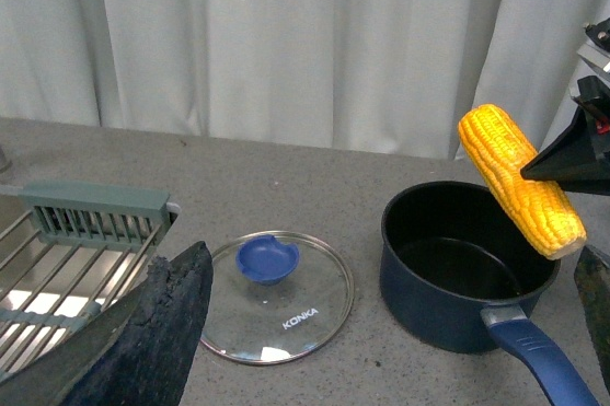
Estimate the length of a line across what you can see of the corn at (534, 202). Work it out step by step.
Actual size: about 13.7 cm
Edges: (473, 110), (568, 253)
Apparent size = sqrt((568 - 473)^2 + (253 - 110)^2) = 172 px
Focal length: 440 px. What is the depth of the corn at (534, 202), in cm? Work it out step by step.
Depth = focal length * actual size / apparent size = 440 * 13.7 / 172 = 35.0 cm
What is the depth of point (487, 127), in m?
0.360
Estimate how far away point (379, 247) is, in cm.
52.7
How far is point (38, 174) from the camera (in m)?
0.621
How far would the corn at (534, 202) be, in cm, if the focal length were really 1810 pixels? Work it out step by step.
Depth = focal length * actual size / apparent size = 1810 * 13.7 / 172 = 144.2 cm
